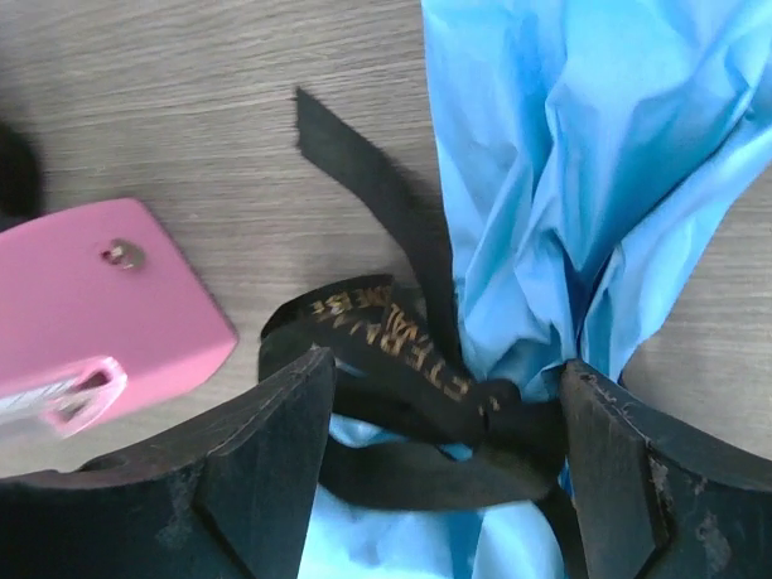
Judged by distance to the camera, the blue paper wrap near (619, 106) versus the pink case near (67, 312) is closer.
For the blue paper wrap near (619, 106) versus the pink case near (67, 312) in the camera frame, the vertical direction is up.
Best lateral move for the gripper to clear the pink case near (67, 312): right.
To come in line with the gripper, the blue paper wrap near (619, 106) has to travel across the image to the left.
